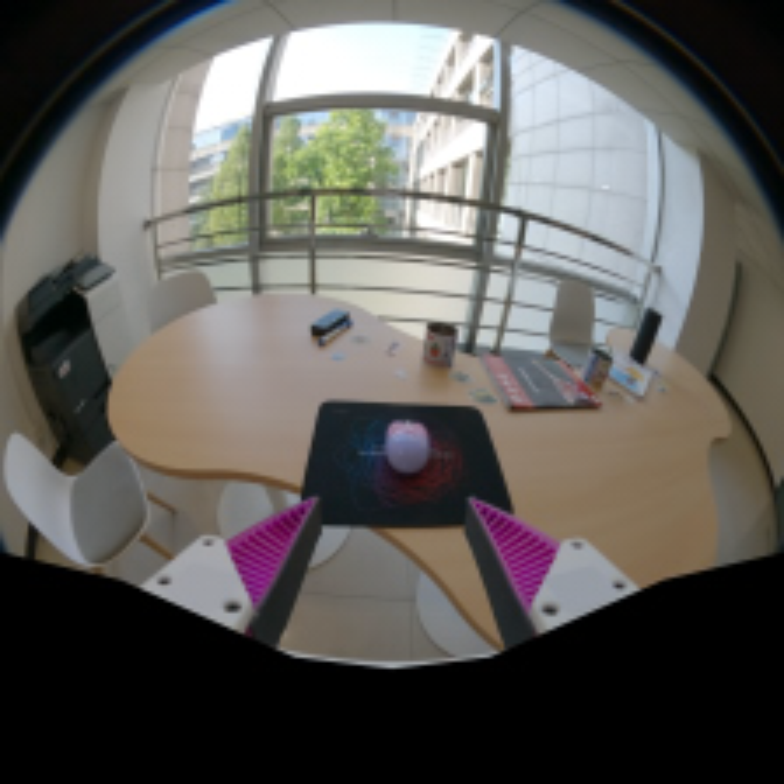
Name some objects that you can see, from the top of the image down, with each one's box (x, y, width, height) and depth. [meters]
white chair: [150, 270, 67, 62], 1.123 m
white chair: [550, 280, 45, 88], 1.535 m
patterned mug: [424, 322, 34, 46], 0.653 m
black mouse pad: [301, 402, 210, 126], 0.425 m
white computer mouse: [385, 420, 45, 52], 0.424 m
white chair: [217, 483, 133, 84], 1.122 m

